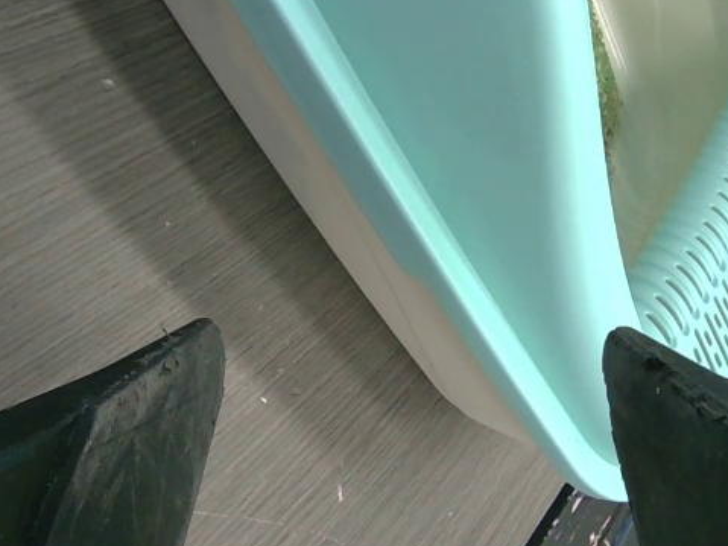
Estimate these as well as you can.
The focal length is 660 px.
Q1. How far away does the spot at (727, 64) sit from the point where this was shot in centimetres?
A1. About 35.6 cm.

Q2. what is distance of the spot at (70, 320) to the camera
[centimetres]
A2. That's 22.2 cm.

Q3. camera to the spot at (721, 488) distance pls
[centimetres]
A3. It's roughly 8.7 cm from the lens.

